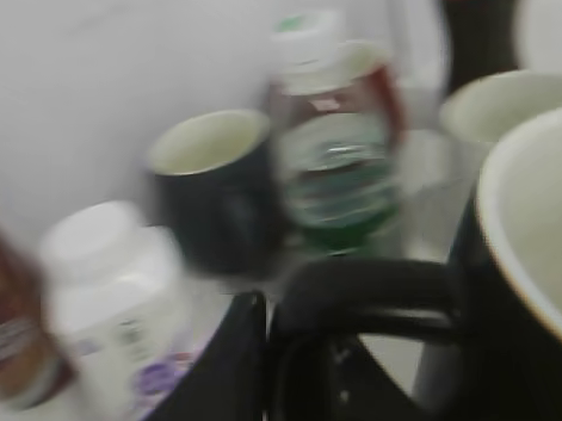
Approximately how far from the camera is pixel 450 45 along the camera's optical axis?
433 millimetres

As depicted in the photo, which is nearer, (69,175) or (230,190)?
(230,190)

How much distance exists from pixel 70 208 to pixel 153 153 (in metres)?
0.083

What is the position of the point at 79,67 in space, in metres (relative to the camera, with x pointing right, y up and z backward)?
(-0.135, 0.096, -0.388)

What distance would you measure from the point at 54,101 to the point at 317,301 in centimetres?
34.9

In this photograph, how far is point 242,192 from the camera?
350 mm

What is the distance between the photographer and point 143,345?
26.8 centimetres

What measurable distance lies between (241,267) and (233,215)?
0.134ft

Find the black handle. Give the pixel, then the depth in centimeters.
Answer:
(365,282), 8.8 centimeters

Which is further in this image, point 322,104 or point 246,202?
point 246,202

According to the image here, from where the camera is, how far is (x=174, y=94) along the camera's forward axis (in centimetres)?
43.8

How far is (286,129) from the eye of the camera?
281 millimetres

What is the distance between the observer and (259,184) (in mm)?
362

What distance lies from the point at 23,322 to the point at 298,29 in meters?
0.216

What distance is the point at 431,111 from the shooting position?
514mm

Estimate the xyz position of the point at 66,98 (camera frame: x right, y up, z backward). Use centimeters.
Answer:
(-14.5, 7.6, -39.0)

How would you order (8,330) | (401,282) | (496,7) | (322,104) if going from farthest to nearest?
(496,7)
(8,330)
(322,104)
(401,282)

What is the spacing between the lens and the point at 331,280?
0.089 metres
